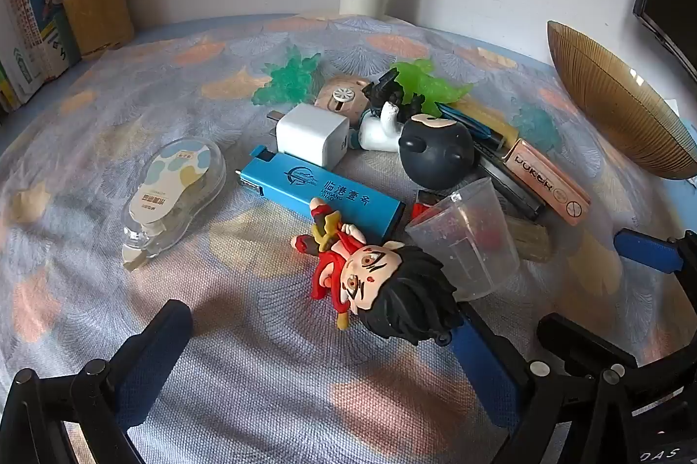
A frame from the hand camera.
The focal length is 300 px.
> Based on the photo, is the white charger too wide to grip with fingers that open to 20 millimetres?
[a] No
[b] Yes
[b]
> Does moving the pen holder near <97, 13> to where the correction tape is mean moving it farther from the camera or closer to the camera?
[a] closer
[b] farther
[a]
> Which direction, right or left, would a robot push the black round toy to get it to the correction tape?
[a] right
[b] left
[b]
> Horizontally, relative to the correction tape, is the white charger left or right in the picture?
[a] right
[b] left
[a]
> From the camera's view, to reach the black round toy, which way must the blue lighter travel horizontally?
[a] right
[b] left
[a]
